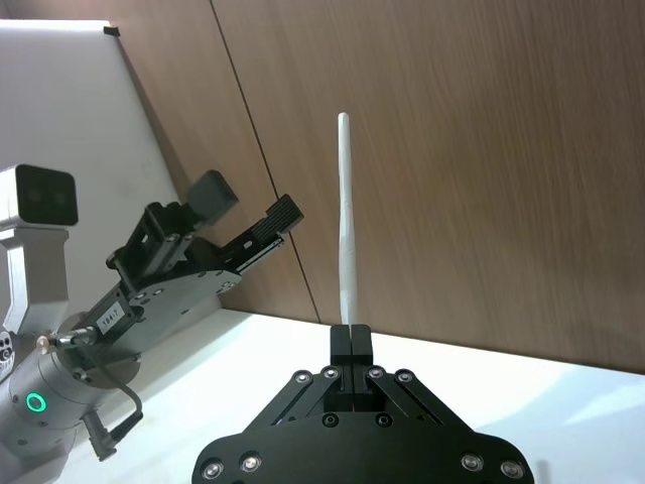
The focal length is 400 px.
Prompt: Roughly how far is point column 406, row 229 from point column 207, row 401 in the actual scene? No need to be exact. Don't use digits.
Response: four hundred thirteen millimetres

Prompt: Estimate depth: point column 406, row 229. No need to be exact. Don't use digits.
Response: five hundred twenty-nine millimetres

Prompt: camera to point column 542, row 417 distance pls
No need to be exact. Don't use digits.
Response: three hundred eighty-eight millimetres

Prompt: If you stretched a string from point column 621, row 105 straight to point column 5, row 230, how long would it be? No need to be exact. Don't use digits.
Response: four hundred seventy-three millimetres

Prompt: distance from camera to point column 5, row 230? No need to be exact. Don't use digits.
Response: two hundred fifty-nine millimetres

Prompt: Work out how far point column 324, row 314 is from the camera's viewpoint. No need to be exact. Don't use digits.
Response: seven hundred thirty-six millimetres

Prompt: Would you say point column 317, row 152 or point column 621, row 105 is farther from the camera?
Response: point column 317, row 152

